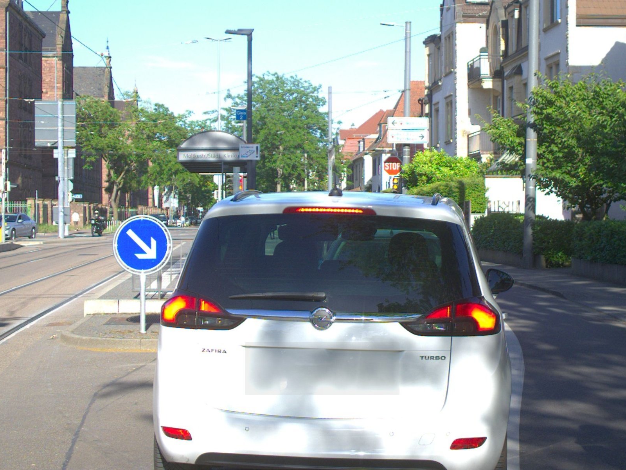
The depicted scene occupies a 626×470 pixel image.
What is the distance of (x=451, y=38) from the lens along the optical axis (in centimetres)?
7221

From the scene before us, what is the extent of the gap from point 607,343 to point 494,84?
159 feet

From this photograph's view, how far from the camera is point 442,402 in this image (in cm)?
628

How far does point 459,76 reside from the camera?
70.0 metres

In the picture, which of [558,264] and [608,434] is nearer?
[608,434]

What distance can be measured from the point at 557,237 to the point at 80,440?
1039 inches

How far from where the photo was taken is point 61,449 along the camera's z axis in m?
8.58

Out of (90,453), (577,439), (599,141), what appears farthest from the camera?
(599,141)

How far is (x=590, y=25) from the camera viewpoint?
4954cm

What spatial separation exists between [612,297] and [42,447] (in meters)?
17.3

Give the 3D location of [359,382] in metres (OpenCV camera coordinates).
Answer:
(0.22, 0.70, 6.37)

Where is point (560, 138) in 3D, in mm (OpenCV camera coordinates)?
(6505, -2506, 35173)

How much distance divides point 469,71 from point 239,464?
61.8 m

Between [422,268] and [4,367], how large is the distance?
7.68 m

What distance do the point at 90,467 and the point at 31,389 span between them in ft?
11.9

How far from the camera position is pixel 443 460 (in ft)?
20.4

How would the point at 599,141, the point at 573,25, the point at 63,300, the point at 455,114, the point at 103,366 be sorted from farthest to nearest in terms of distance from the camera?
1. the point at 455,114
2. the point at 573,25
3. the point at 599,141
4. the point at 63,300
5. the point at 103,366

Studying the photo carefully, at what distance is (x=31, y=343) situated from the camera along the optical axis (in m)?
15.3

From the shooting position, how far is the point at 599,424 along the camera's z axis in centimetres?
1009

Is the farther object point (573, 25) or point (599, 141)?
point (573, 25)

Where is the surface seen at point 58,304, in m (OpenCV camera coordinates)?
(-4.09, 1.11, 21.51)

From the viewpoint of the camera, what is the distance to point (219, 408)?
20.9ft

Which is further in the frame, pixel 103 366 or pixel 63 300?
pixel 63 300
